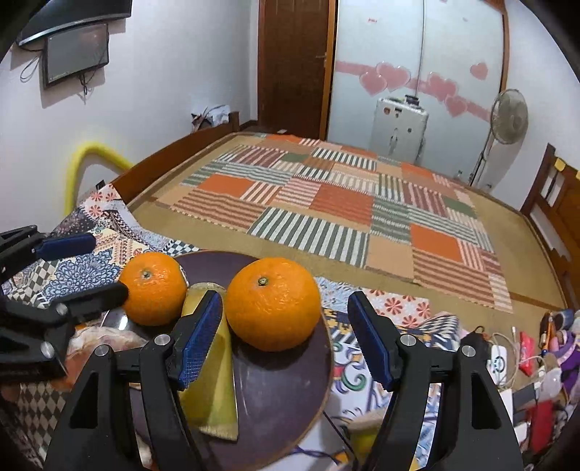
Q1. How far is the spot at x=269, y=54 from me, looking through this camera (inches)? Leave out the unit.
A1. 73.1

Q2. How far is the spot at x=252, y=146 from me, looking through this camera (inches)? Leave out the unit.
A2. 39.0

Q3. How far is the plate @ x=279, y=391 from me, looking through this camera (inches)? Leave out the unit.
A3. 5.0

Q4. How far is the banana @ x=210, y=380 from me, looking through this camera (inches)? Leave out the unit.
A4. 4.3

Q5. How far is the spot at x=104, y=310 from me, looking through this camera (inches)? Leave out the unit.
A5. 3.8

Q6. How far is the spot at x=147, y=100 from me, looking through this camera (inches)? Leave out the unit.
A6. 41.9

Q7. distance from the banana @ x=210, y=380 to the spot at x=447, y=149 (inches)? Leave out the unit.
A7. 82.2

